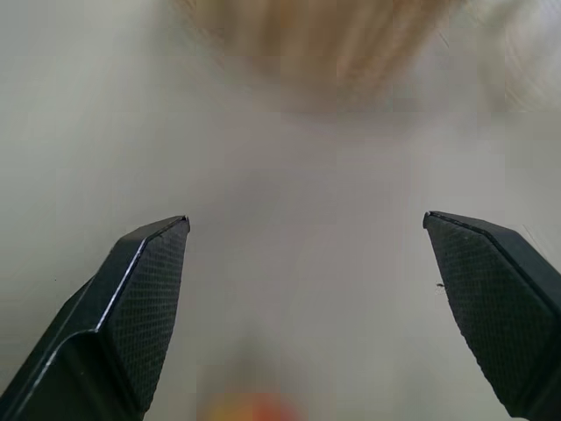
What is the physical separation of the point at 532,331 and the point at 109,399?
0.076 m

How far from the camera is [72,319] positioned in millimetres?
57

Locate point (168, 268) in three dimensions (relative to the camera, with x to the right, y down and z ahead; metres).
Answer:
(-0.026, 0.014, 0.085)

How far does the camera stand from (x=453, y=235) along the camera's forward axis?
87mm

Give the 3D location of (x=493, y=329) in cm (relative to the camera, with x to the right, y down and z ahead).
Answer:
(4.4, 2.4, 7.0)

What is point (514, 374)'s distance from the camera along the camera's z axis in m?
0.064

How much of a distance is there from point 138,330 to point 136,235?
0.021m

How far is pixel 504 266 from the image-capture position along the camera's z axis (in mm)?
66

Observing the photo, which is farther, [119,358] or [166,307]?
[166,307]

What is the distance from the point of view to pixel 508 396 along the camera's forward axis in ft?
0.216

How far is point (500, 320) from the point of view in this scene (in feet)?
0.222

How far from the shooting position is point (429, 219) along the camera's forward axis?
0.332ft

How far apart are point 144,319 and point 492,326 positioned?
71 mm

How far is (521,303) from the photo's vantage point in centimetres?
6.2

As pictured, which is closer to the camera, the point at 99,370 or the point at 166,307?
the point at 99,370

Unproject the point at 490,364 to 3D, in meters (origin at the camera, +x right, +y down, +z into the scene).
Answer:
(0.044, 0.032, 0.071)

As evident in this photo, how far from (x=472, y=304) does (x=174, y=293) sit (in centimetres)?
7.1

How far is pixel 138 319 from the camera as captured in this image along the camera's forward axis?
6.7 cm
